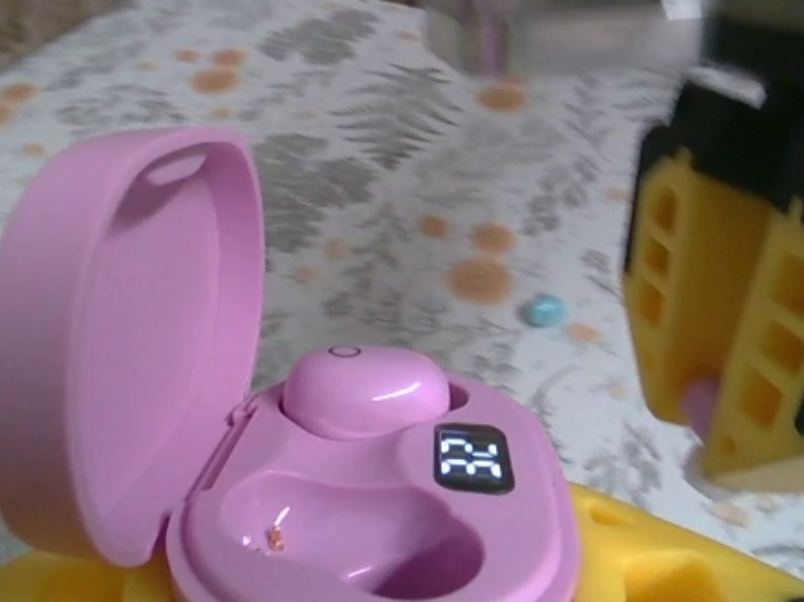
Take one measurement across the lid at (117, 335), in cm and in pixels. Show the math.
Physical span: about 3.7 cm
Endpoints: (81, 555), (152, 132)
Apparent span = sqrt((152 - 81)^2 + (555 - 132)^2) = 429 px
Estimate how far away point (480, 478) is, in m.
0.07
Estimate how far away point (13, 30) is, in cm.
65.2
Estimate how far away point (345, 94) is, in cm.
58.6
